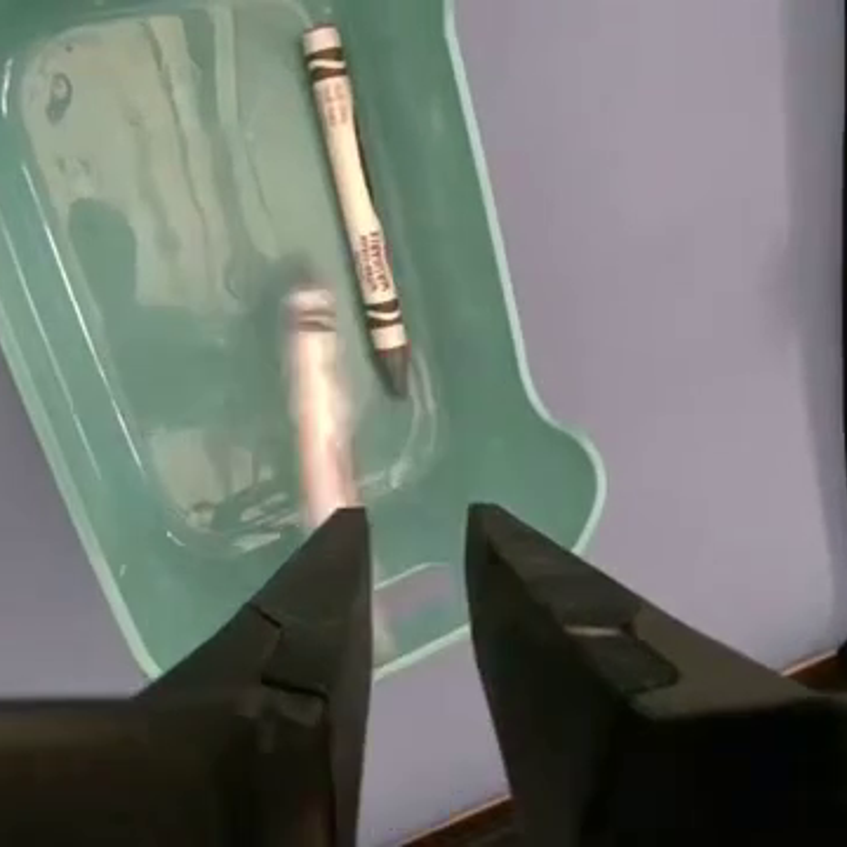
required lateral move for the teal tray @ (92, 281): Left.
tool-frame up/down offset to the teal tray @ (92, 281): Up: 24mm.
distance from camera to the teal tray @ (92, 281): 177mm.
